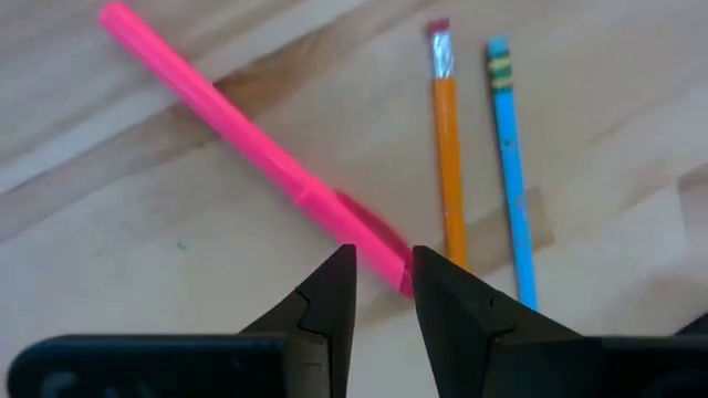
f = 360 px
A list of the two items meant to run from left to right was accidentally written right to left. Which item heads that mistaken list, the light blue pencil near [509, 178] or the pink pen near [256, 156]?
the light blue pencil
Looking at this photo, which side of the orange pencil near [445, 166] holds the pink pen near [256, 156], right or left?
left
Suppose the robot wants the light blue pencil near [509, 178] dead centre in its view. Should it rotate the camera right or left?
right
